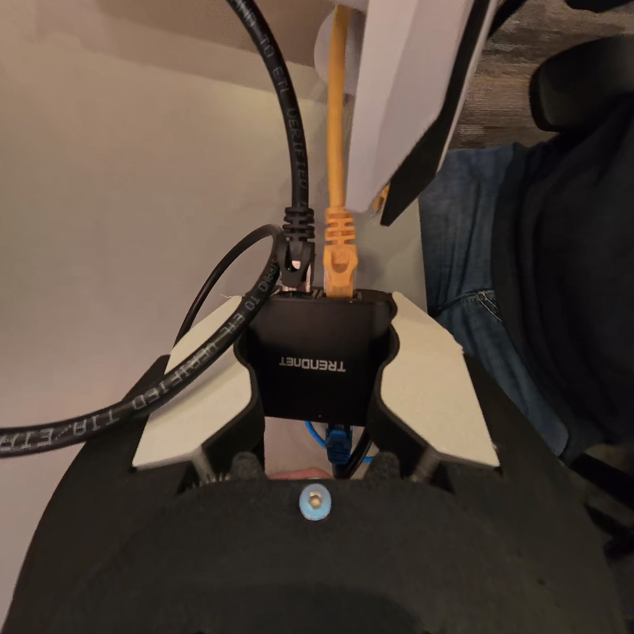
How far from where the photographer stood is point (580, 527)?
0.049 metres

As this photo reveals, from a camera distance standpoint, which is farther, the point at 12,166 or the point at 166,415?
the point at 12,166

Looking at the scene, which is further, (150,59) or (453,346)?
(150,59)

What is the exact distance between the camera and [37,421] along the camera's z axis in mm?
249

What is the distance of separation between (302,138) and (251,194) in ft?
0.687

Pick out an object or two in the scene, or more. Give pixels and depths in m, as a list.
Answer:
- blue plug (337,442): 0.108 m
- small black switch (317,363): 0.098 m

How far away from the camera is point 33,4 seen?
0.774 ft

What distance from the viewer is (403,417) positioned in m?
0.068

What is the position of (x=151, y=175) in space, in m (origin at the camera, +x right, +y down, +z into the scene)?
(-0.161, -0.138, 0.259)

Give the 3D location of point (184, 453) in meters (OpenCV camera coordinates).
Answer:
(-0.030, 0.031, 0.060)

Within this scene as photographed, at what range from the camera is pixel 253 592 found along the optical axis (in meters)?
0.039

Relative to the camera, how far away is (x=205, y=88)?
265mm

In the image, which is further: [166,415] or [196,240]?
[196,240]

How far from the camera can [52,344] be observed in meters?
0.249

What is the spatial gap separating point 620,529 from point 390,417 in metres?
0.836

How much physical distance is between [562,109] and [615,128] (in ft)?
0.163

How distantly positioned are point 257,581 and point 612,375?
1.159 ft

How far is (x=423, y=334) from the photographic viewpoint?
9.7cm
